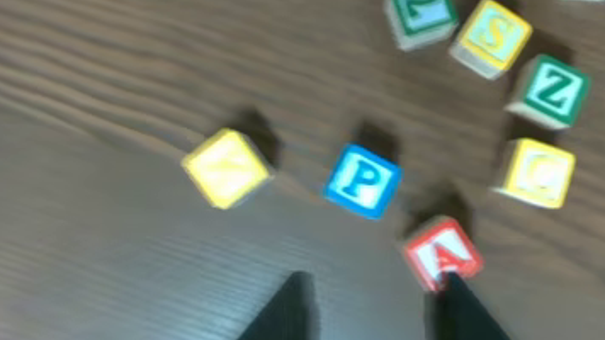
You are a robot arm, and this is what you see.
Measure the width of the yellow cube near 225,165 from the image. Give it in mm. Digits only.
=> 35
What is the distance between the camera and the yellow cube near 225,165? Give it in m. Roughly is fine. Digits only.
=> 0.28
